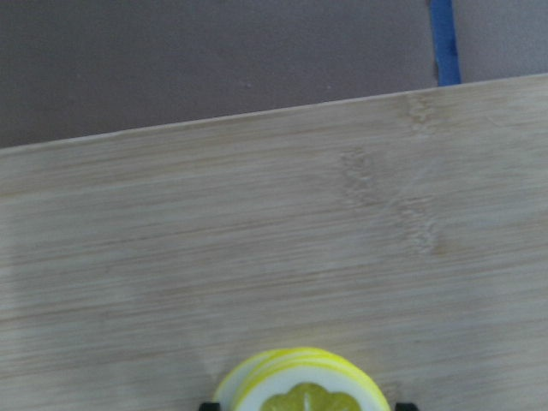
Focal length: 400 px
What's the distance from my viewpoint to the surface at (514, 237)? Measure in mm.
163 millimeters.
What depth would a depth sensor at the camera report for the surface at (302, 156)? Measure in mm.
162 millimeters.
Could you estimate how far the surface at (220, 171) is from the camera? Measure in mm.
162 millimeters.
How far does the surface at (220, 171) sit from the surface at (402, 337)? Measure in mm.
101 millimeters.
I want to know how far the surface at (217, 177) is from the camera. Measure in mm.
162 millimeters.
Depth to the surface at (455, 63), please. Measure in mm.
177 millimeters.
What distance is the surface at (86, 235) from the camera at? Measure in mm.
160 millimeters.
